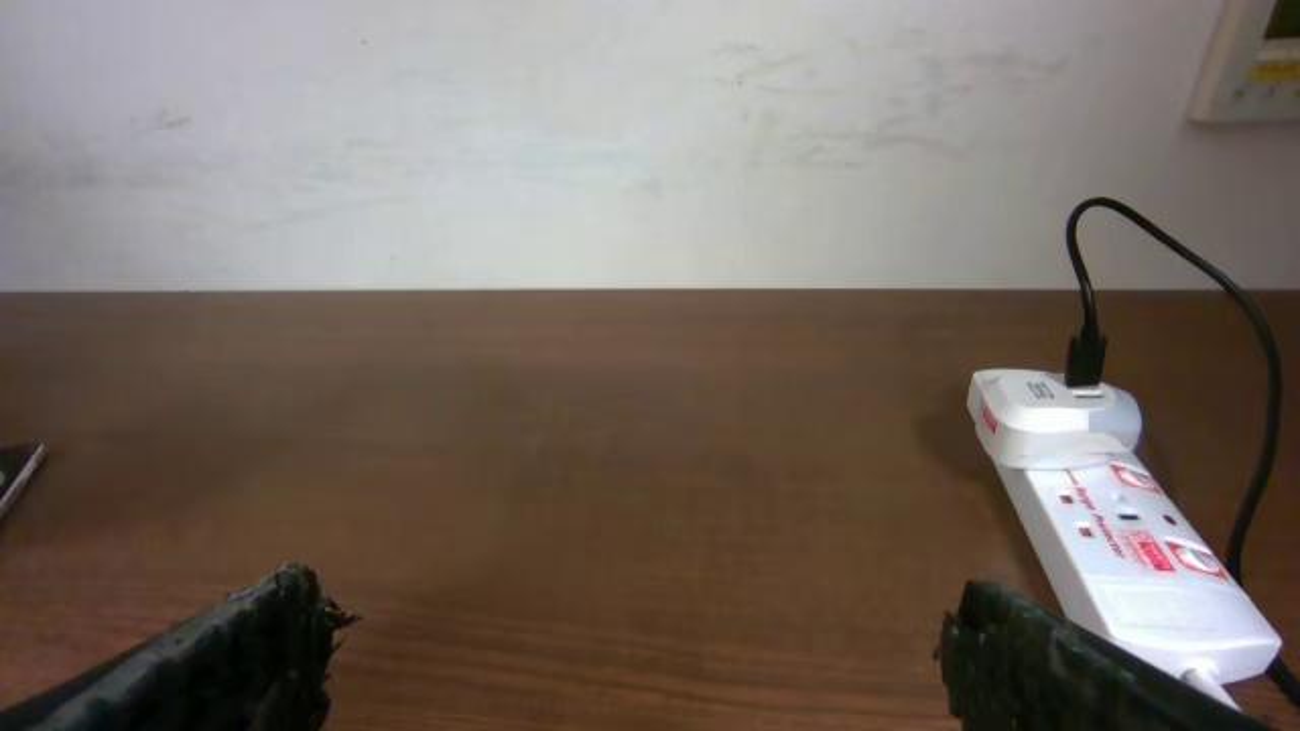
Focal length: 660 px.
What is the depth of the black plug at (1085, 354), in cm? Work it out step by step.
True span ≈ 2.7 cm
Edges: (1081, 387), (1089, 334)
Apparent span = √((1089 - 1081)² + (387 - 334)²) = 54 px
Depth = focal length × true span / apparent span = 660 × 2.7 / 54 = 33.0 cm
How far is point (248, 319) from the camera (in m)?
0.638
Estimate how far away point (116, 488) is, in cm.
41.4
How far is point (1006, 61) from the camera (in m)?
0.507
